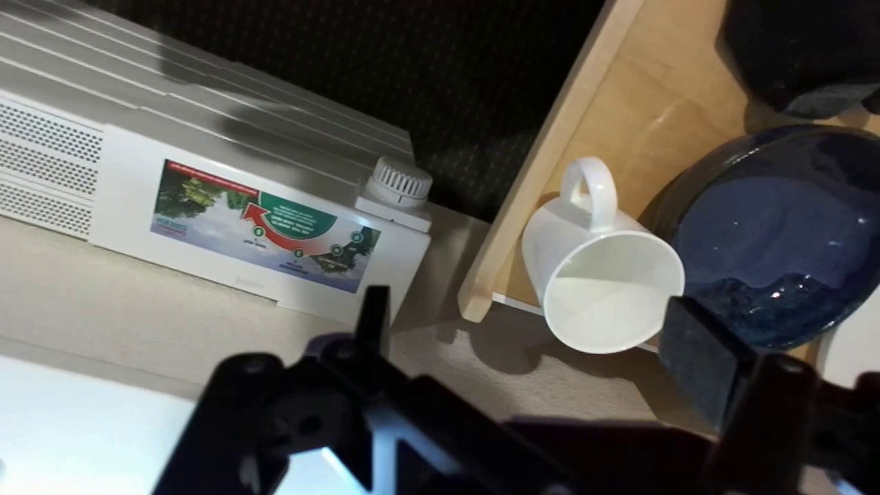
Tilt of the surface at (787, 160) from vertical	58 deg
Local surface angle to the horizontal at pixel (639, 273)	52 deg
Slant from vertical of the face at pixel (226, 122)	0 deg
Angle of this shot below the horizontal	65 deg
